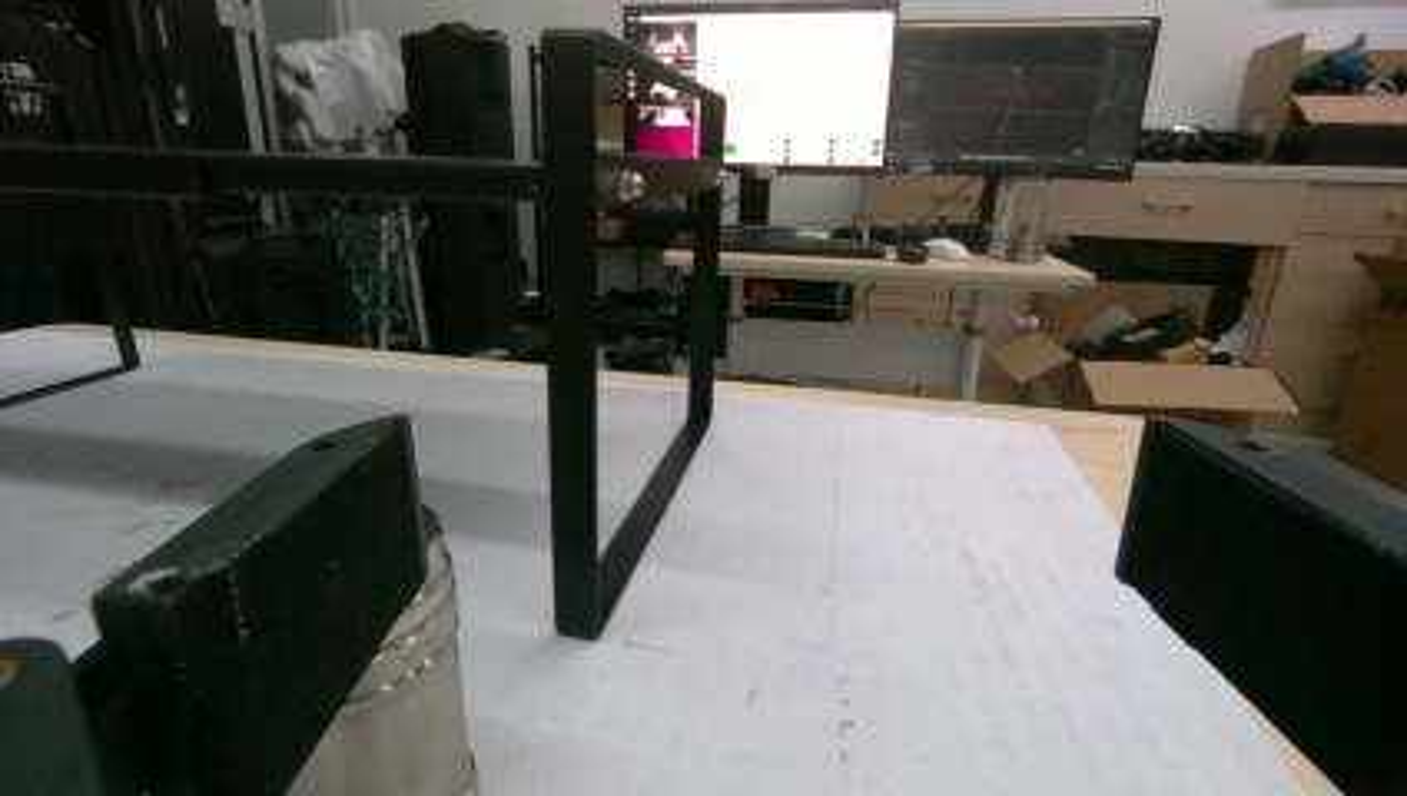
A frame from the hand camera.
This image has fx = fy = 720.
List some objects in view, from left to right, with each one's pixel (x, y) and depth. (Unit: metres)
silver metal can: [403, 731]; 0.135 m
black metal frame rack: [569, 180]; 0.188 m
black keyboard: [685, 240]; 1.477 m
wooden desk: [784, 349]; 1.803 m
computer monitor: [804, 87]; 1.564 m
wooden desk: [837, 592]; 0.266 m
wooden drawer cabinet: [890, 200]; 2.397 m
white computer mouse: [947, 250]; 1.386 m
silver metal can: [1030, 247]; 1.456 m
computer monitor: [1053, 97]; 1.507 m
wooden drawer cabinet: [1163, 210]; 2.180 m
cardboard box: [1219, 396]; 1.657 m
cardboard box: [1269, 107]; 2.189 m
wooden drawer cabinet: [1315, 363]; 2.150 m
wooden drawer cabinet: [1319, 276]; 2.084 m
wooden drawer cabinet: [1325, 207]; 2.032 m
cardboard box: [1372, 429]; 1.988 m

